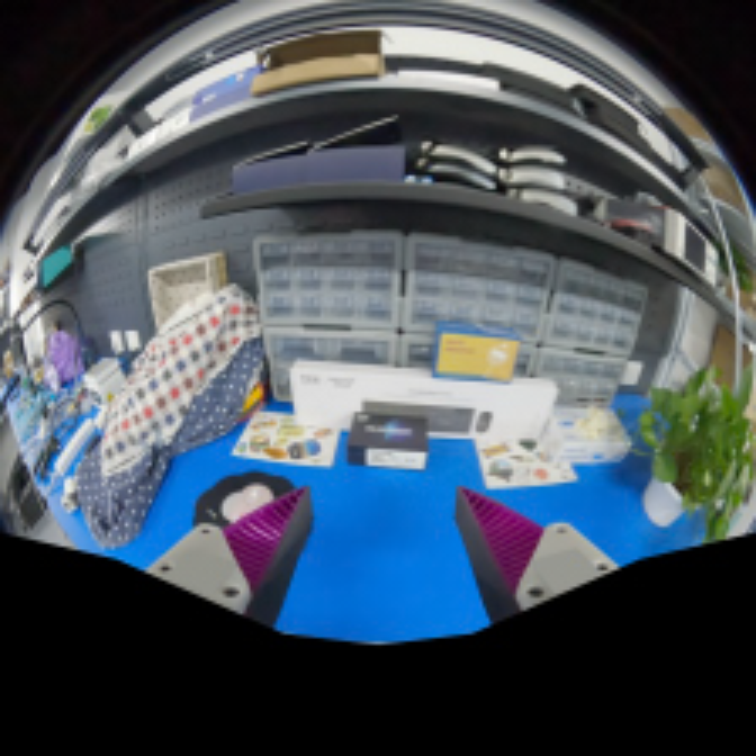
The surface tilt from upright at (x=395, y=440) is 85°.
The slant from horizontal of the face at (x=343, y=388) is 88°.
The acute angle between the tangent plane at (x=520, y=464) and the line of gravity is 89°.
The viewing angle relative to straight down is 59°.
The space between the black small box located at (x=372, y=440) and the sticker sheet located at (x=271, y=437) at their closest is 35 millimeters.
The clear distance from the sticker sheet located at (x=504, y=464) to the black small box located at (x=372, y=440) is 111 millimeters.
